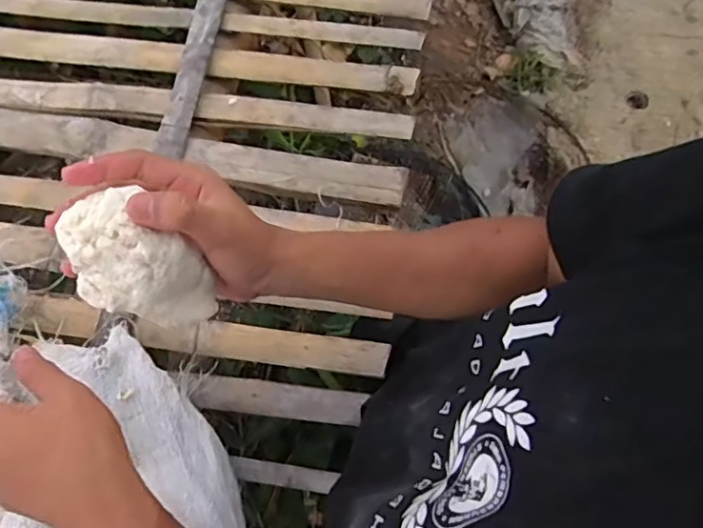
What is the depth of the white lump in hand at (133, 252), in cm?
37.4
